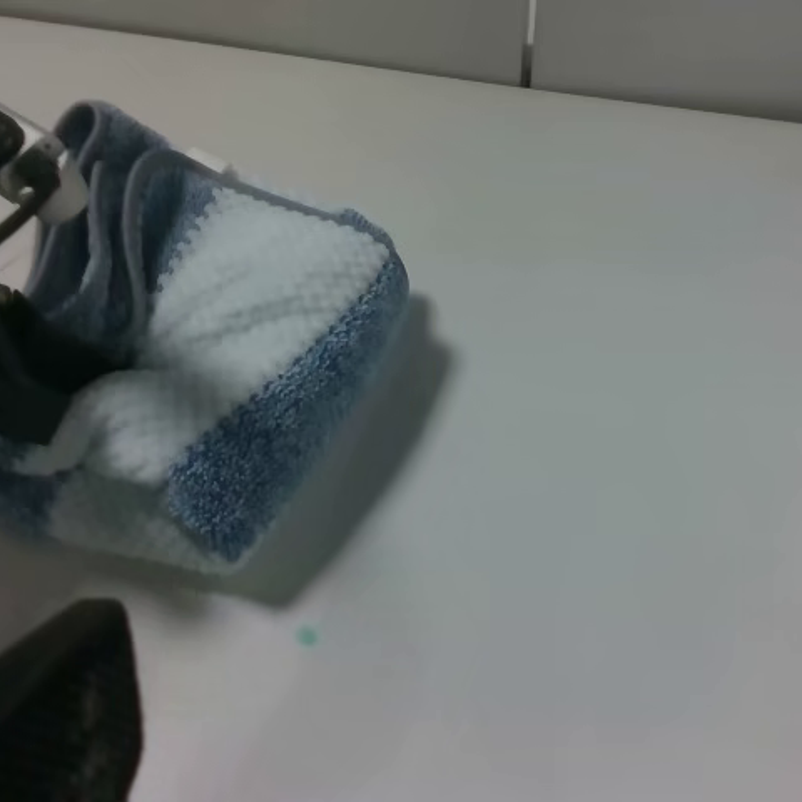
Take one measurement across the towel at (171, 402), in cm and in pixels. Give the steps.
True span ≈ 18.1 cm
Edge pixels: (123, 553), (243, 181)
Span in the image = √((243 - 123)² + (553 - 181)²) = 391 px
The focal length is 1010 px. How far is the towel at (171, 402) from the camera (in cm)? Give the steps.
Distance from the camera = focal length · true span / span in the image = 1010 · 18.1 / 391 = 46.8 cm
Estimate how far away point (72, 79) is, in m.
0.644
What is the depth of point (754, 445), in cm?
47.7
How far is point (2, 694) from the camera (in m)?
0.086
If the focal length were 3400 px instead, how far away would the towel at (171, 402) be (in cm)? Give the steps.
Distance from the camera = focal length · true span / span in the image = 3400 · 18.1 / 391 = 157.4 cm
